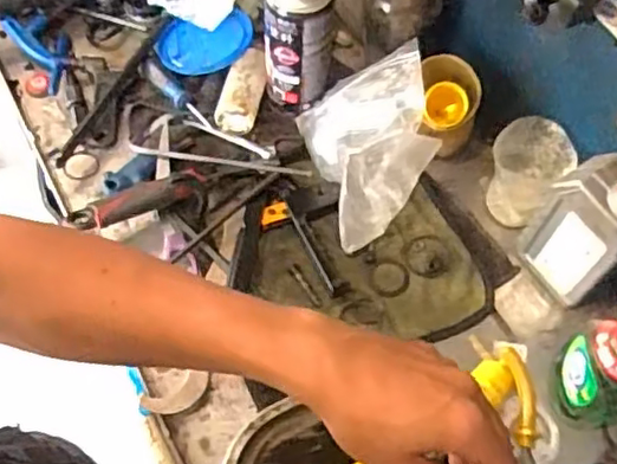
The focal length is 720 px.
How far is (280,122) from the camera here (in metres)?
0.779

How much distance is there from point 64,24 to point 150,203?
29.0cm

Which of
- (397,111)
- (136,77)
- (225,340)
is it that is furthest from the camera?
(136,77)

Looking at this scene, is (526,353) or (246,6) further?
(246,6)

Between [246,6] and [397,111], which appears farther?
[246,6]

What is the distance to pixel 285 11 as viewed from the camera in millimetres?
644

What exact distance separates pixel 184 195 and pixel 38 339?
0.848 feet

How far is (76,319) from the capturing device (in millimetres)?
421

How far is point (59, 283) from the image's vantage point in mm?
419

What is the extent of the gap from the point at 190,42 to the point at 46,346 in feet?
1.478

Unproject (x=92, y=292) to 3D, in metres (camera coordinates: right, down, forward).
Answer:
(-0.125, 0.035, 0.420)

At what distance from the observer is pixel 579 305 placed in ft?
2.228

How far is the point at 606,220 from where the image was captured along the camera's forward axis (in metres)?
0.551

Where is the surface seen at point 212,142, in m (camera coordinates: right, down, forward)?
(-0.098, -0.091, 0.736)

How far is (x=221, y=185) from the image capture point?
2.278 feet

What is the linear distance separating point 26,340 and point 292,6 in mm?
369

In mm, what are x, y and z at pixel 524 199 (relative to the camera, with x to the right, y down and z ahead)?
(194, -29, 649)

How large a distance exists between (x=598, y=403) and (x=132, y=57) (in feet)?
1.921

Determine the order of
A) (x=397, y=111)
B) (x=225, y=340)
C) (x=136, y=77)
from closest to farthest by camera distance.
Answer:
(x=225, y=340) < (x=397, y=111) < (x=136, y=77)

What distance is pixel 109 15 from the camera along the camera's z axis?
2.675 feet

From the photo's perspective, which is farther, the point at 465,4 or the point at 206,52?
the point at 206,52

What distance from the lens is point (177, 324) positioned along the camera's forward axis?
41.5 centimetres

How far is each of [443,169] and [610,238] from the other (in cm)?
22.2
